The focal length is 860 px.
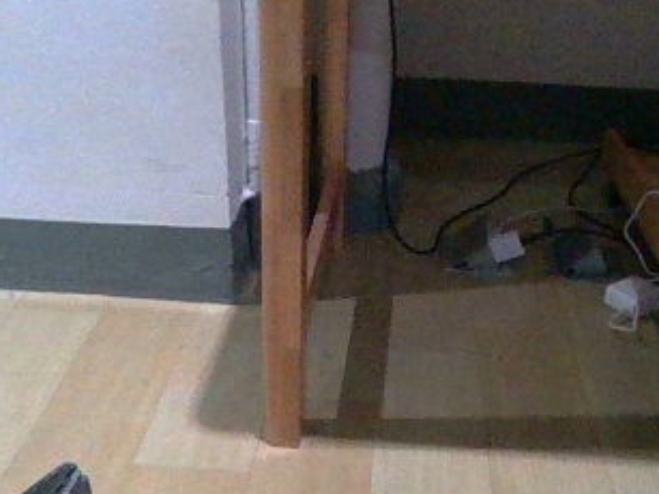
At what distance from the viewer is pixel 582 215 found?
4.615ft

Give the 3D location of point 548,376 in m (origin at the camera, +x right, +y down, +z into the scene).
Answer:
(0.265, 0.158, 1.020)

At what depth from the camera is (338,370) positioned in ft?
3.368

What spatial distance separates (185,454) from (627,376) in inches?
21.03

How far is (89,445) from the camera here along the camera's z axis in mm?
904

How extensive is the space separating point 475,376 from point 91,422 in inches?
17.60

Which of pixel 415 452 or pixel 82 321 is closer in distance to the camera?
pixel 415 452

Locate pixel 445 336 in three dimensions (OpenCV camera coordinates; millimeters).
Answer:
(150, 116, 1100)

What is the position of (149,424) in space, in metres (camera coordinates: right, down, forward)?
(-0.198, 0.196, 0.936)

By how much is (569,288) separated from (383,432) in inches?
17.05

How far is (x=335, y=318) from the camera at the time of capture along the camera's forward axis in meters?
1.129

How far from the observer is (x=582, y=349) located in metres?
1.074

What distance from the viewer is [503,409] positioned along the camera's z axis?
0.962 m

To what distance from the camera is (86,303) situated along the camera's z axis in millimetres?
1172

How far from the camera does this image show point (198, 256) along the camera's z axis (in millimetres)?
1184

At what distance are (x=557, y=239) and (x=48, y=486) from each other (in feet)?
4.218

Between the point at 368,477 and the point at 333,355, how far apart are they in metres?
0.225

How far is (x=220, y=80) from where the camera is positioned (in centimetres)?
108.8

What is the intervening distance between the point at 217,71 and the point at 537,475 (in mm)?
612
